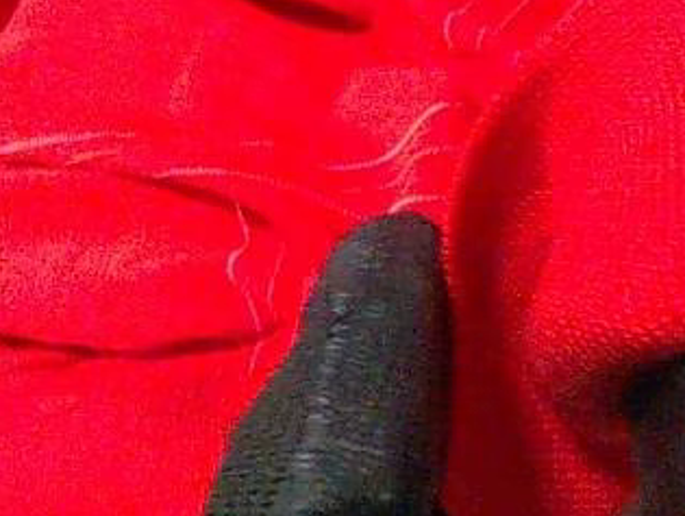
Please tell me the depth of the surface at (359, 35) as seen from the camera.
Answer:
Close to 15.8 cm.
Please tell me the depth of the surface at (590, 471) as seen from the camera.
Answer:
Close to 9.8 cm.
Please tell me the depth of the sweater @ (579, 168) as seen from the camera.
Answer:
Close to 8.1 cm.
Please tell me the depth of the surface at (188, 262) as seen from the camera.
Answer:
Close to 13.6 cm.
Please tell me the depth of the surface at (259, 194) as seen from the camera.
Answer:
Close to 14.1 cm.
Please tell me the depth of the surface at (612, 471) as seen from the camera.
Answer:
Close to 9.7 cm.
